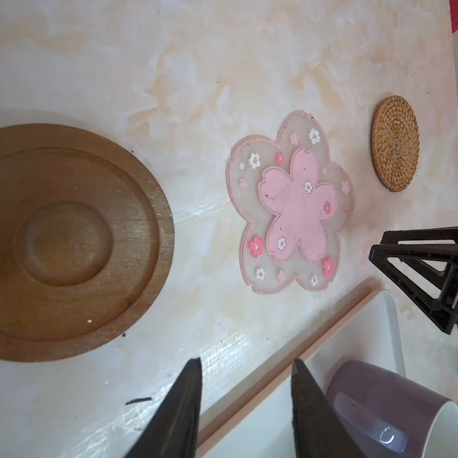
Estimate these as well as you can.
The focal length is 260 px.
Q1. Which direction and how far sideways to align the fingertips with the pink coaster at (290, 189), in centimeters?
A1. 3.9 cm right

Q2. Is the brown disc at (36, 229) beyond where the jaws end up after a 2 cm advance along their pointing direction? Write 1 for yes and 0 for no.
A2. 1

Q3. From the end effector's own viewpoint, up or down to point at the brown disc at (36, 229)?
A3. up

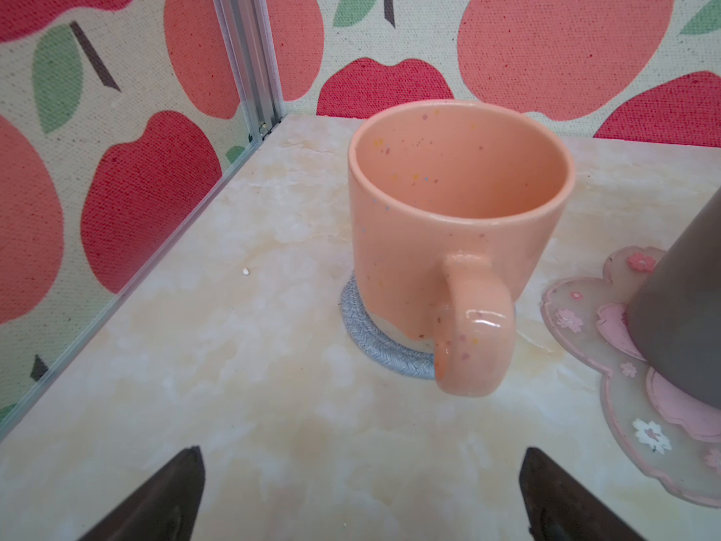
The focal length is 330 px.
Q4. Which direction and how far sideways to align the fingertips with the translucent pink flower coaster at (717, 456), in centimeters?
A4. 16.1 cm right

Q5. Is the translucent pink flower coaster beyond where the jaws end up after a 8.3 cm advance along their pointing direction? Write 1 for yes and 0 for no.
A5. 0

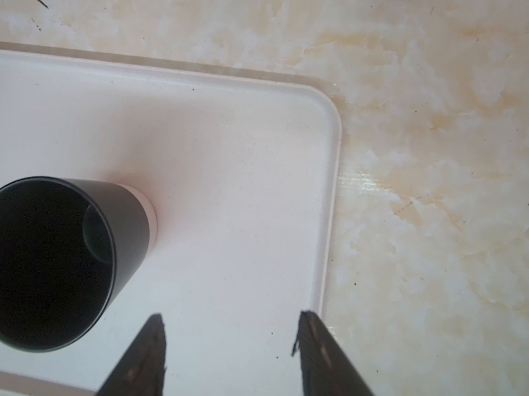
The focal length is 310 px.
Q6. Which direction and how far sideways to align the fingertips with the black cup, in centimeters?
A6. 12.3 cm left

Q7. Is the black cup beyond where the jaws end up after a 3 cm advance along their pointing direction? Write 1 for yes and 0 for no.
A7. 1

